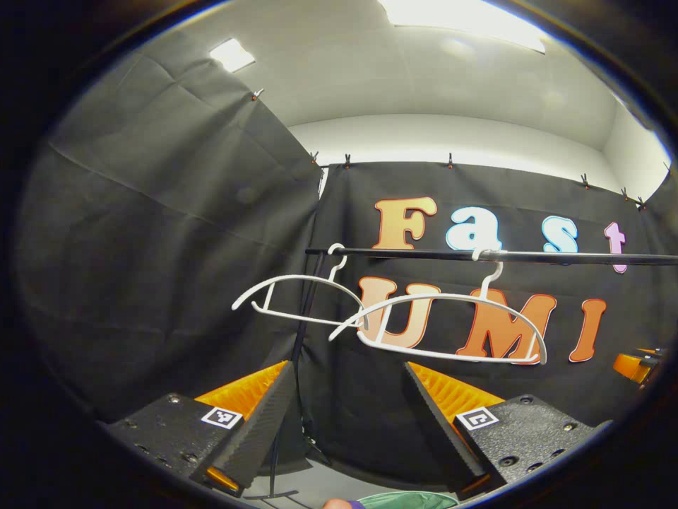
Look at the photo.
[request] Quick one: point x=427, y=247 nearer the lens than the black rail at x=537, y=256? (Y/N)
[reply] N.
